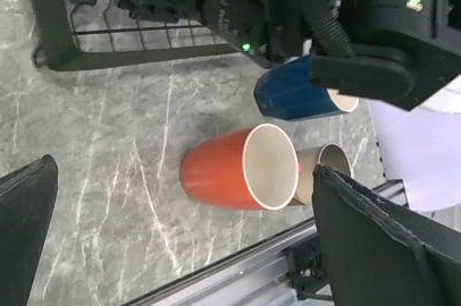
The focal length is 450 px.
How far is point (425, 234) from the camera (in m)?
0.086
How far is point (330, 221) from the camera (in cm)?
12.7
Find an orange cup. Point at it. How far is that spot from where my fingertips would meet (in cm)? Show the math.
Where the fingertips would meet: pixel (184, 171), depth ~ 14.9 cm
Orange cup: pixel (242, 183), depth ~ 39.7 cm
Forward = object depth - fingertip depth = 39.7 - 14.9 = 24.8 cm
Right of the fingertips ~ 4.2 cm
Down from the fingertips ~ 4.0 cm
Straight-line distance = sqrt(forward**2 + right**2 + down**2) = sqrt(24.8**2 + 4.2**2 + 4.0**2) = 25.5 cm
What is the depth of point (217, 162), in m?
0.426
